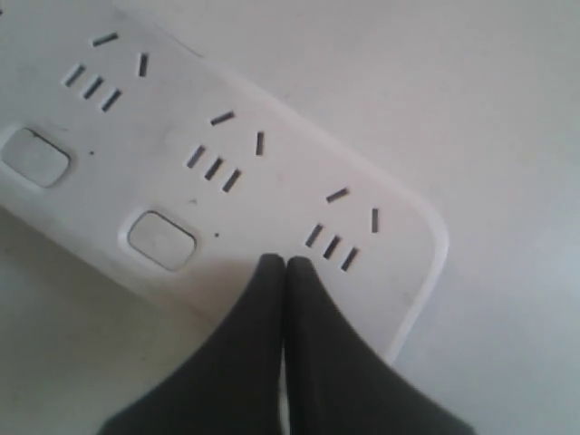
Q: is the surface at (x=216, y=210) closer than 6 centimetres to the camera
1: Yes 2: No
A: 2
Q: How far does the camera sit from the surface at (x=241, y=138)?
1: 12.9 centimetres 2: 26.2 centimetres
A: 1
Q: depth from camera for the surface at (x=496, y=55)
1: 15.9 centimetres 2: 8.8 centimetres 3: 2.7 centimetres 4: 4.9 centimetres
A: 1
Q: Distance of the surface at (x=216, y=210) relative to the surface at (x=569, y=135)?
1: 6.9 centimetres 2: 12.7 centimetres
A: 2
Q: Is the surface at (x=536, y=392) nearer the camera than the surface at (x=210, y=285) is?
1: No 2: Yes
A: 1
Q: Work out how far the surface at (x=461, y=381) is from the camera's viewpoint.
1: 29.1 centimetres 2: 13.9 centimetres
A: 2
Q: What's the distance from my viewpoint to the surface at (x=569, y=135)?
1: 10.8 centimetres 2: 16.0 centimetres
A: 2
